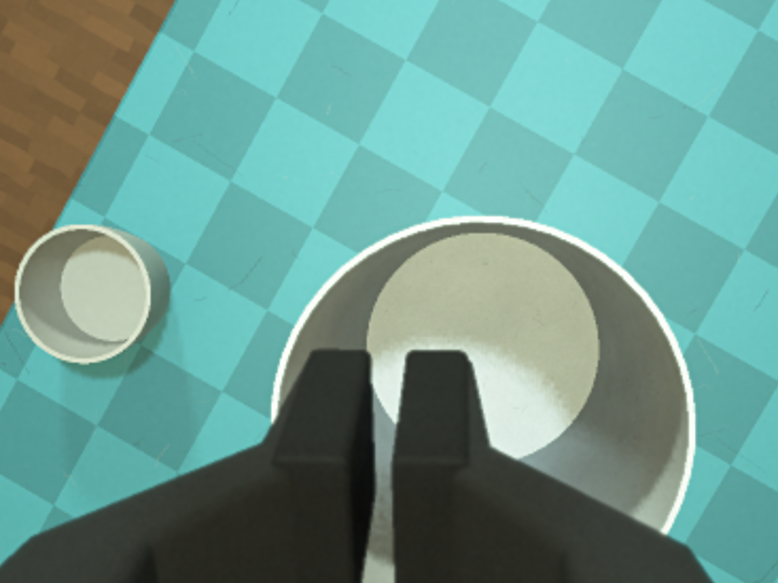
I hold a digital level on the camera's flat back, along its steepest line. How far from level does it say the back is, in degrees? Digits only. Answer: 8
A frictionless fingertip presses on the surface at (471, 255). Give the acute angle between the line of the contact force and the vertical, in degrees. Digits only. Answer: 0
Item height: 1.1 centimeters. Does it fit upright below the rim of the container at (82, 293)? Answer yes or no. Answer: Yes
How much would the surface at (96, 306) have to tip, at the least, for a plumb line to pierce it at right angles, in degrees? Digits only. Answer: 0
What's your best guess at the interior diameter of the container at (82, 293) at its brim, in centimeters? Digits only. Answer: 4.3
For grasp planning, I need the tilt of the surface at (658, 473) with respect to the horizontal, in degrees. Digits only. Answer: 90
